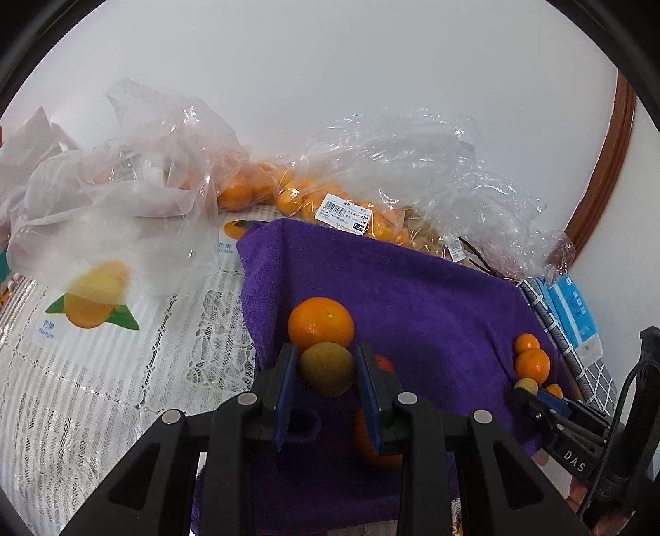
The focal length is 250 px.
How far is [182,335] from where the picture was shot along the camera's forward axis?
141 mm

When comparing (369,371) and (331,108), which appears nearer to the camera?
(369,371)

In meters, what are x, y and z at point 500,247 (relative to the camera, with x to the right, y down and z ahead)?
(0.307, -0.068, 0.368)

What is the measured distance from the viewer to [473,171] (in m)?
0.33

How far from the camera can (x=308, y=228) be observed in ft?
0.68

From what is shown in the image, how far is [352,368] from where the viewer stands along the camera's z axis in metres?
0.12

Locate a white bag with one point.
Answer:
[103,223]

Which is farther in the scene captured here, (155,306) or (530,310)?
(530,310)

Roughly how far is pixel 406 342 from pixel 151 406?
184 millimetres

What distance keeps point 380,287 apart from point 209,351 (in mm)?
156

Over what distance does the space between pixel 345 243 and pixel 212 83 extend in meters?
0.29

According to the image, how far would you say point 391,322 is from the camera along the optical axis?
0.669 ft

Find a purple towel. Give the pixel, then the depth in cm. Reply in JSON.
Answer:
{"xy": [413, 297], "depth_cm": 23.9}

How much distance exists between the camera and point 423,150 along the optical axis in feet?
1.03

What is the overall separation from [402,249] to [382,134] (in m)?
0.18

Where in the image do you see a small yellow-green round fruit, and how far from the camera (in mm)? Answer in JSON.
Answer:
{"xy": [327, 368], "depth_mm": 115}

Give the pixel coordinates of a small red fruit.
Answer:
(385, 363)

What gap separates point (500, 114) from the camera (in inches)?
10.97

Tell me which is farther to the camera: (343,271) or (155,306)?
(343,271)

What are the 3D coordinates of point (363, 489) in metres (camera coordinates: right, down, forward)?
(0.020, 0.109, 0.103)

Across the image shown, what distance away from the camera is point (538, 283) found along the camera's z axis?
30.2cm
